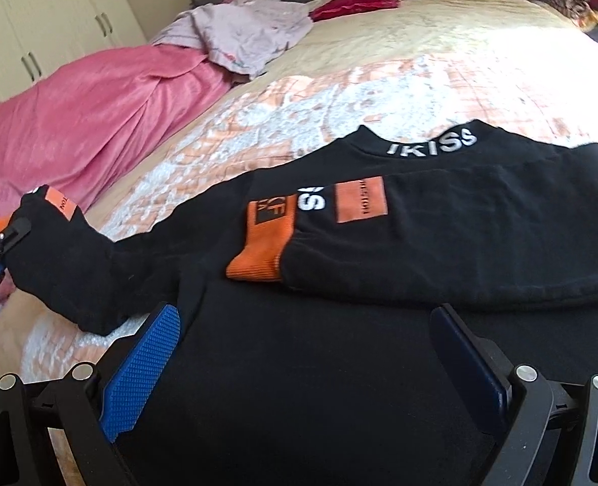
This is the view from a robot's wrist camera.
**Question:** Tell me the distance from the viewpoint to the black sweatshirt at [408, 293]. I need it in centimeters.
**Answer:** Roughly 18.6 cm.

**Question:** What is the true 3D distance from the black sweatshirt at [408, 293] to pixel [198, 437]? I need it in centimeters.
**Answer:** Roughly 15.5 cm.

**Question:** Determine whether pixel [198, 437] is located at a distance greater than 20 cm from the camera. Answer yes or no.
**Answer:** No.

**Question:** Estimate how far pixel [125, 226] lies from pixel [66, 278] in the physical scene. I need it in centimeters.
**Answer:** Roughly 18.2 cm.

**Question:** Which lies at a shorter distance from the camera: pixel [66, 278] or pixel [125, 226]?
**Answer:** Pixel [66, 278].

